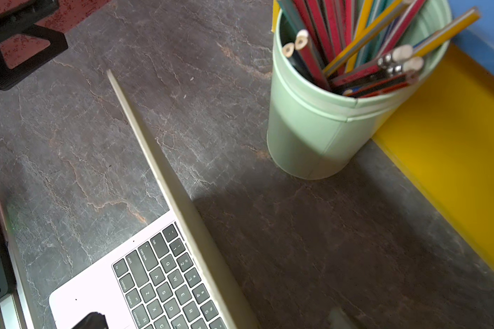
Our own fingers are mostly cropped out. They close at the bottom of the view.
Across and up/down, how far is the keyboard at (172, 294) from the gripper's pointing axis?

Left 0.049 m, then down 0.138 m.

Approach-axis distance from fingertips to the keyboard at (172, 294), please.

0.135 m.

